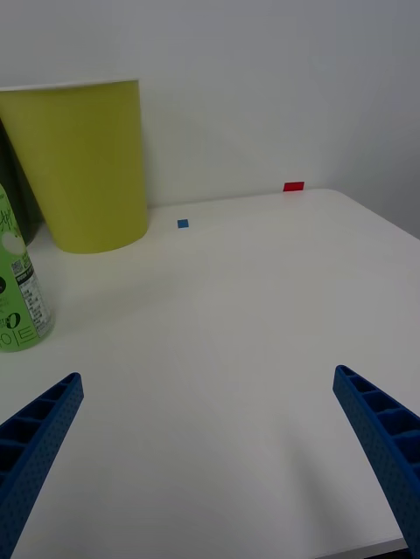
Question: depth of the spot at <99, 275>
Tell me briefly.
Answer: 0.469 metres from the camera.

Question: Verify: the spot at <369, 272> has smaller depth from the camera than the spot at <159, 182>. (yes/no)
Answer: Yes

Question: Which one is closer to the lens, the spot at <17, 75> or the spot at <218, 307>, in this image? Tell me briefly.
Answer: It looks like the spot at <218, 307> is nearer.

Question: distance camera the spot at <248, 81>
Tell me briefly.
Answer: About 0.603 metres.

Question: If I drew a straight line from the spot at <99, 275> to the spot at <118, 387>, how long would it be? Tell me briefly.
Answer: Estimated: 0.210 metres.

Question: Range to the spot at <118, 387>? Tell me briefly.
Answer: Maybe 0.299 metres.

